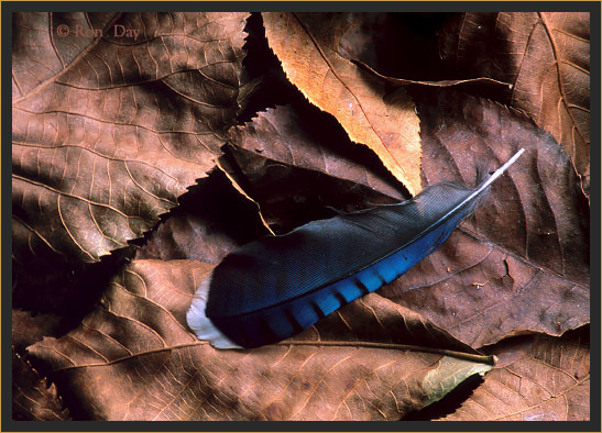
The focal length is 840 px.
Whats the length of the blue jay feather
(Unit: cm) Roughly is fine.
7 centimeters
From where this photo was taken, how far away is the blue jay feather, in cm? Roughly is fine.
16 centimeters
